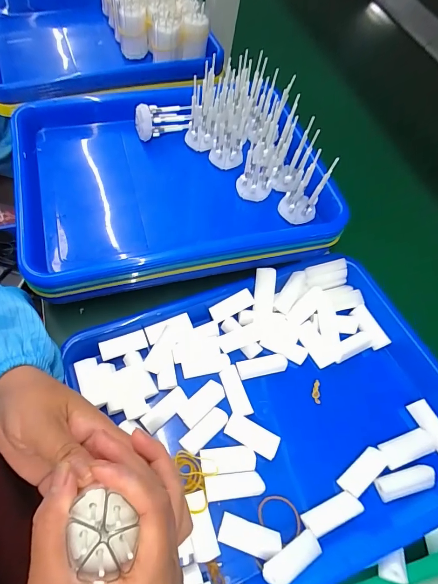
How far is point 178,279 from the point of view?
0.35m

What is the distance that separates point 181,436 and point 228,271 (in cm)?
16.9

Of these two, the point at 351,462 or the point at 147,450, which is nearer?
the point at 147,450

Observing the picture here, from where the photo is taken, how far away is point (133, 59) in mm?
514

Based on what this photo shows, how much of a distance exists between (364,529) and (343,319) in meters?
0.19

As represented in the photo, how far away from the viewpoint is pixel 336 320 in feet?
1.23

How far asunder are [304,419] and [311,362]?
0.182ft

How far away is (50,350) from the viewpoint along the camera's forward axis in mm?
265

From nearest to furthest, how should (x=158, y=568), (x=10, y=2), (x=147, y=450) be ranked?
(x=158, y=568) < (x=147, y=450) < (x=10, y=2)

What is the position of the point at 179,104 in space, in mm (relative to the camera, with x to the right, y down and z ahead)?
(-53, -226, 429)

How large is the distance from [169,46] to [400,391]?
20.37 inches

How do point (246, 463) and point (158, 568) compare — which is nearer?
point (158, 568)

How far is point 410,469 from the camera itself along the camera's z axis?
30.9 cm

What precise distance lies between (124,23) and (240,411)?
1.729 feet

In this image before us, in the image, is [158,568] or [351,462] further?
[351,462]

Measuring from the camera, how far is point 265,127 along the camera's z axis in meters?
0.40

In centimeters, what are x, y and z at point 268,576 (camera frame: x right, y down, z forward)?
(3.2, 20.2, 23.9)

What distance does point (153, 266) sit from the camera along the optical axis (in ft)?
1.06

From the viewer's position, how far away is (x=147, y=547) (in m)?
0.16

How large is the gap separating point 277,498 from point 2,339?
0.26 metres

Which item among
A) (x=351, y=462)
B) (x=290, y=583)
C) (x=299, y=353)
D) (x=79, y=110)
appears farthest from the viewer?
(x=79, y=110)

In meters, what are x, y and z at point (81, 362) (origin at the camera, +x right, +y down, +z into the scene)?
(-0.131, 0.068, 0.304)

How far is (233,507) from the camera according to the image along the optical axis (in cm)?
27.6
